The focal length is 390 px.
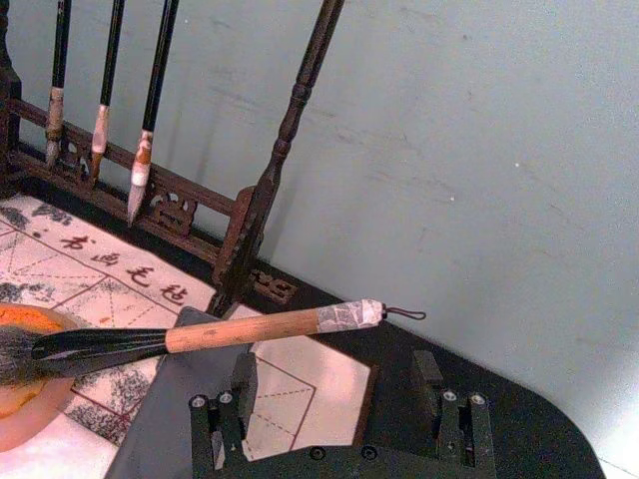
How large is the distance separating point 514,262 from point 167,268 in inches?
13.48

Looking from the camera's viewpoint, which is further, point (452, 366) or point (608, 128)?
point (452, 366)

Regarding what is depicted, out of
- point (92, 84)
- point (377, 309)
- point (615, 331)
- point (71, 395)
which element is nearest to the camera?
point (377, 309)

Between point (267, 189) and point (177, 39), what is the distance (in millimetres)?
231

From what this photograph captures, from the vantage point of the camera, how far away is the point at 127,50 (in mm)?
424

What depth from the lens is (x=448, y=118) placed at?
0.361 metres

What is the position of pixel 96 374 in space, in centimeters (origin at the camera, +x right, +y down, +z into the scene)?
(-14.5, 8.9, 25.6)

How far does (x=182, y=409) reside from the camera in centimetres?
19.3

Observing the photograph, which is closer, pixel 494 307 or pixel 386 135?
pixel 386 135

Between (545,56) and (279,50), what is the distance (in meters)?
0.236

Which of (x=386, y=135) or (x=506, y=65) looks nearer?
(x=506, y=65)

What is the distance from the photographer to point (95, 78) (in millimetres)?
447

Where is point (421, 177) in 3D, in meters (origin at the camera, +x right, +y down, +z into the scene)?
(0.103, -0.062, 0.387)

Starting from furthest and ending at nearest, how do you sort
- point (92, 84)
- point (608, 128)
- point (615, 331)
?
1. point (92, 84)
2. point (615, 331)
3. point (608, 128)

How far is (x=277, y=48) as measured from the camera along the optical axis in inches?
14.98

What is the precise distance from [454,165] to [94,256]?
0.347m

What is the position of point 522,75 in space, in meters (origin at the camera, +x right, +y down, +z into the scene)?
(0.176, -0.141, 0.333)

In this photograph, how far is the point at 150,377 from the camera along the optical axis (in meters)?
0.269

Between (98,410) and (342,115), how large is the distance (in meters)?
0.314

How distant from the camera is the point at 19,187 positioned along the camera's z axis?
1.330 feet

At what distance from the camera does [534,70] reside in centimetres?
32.9

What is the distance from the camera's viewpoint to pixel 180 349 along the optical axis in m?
0.209

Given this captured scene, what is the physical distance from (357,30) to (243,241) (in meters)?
0.221
